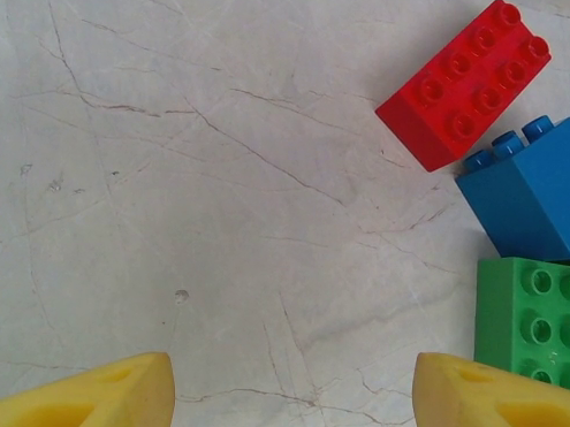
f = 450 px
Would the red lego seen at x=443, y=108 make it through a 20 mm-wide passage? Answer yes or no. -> no
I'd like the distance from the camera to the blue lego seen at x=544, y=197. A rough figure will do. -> 145 mm
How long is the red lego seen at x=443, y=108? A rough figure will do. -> 65 mm
